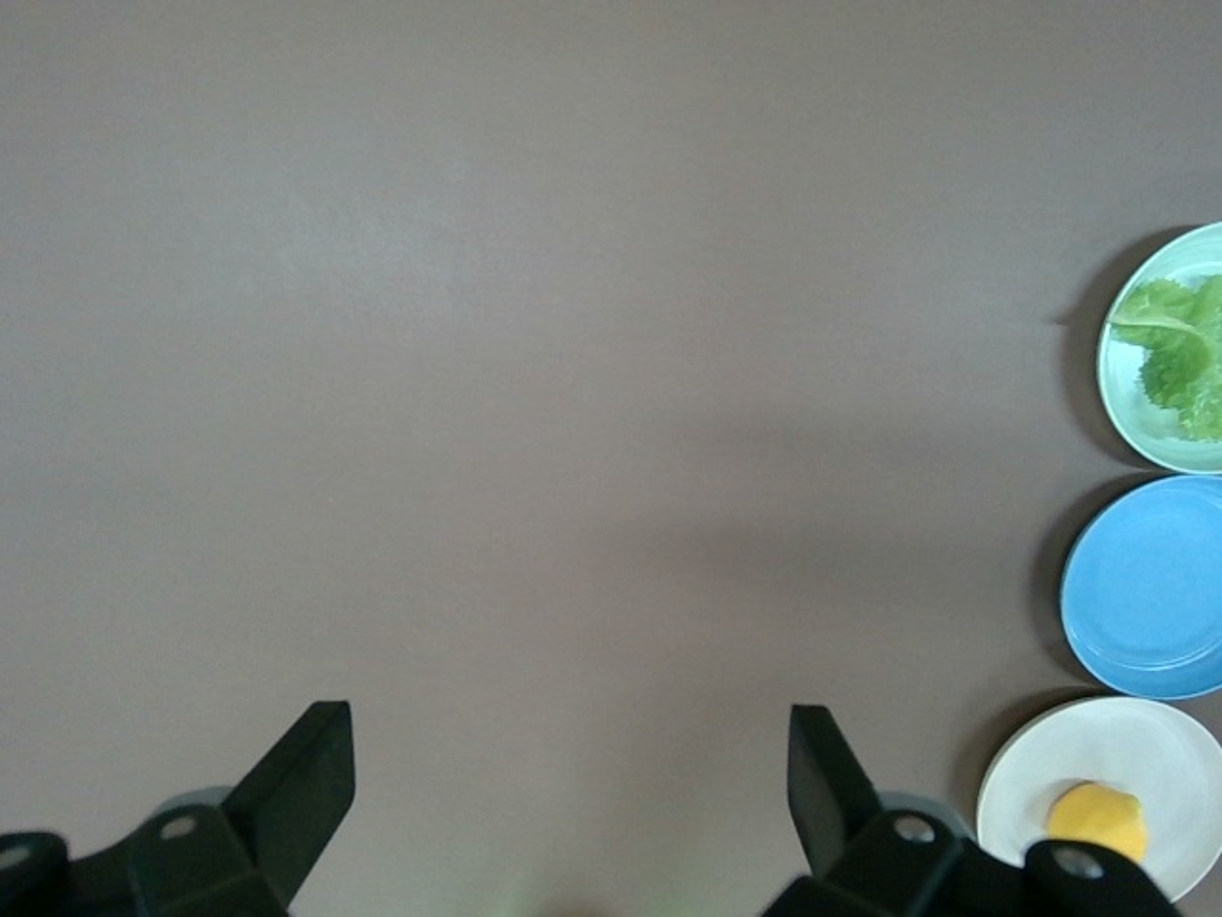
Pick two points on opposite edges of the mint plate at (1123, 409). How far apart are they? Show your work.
True size ≈ 17.0 cm
Edges: (1158, 251), (1158, 465)
Size in pixels = 465 - 251 = 214 px
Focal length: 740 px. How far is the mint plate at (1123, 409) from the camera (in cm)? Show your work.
Distance = focal length · true size / size in pixels = 740 · 17.0 / 214 = 58.8 cm
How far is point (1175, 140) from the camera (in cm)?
57.6
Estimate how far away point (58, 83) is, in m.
0.565
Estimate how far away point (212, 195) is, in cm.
58.0
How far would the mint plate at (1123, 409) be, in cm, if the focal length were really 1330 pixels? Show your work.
Distance = focal length · true size / size in pixels = 1330 · 17.0 / 214 = 105.7 cm
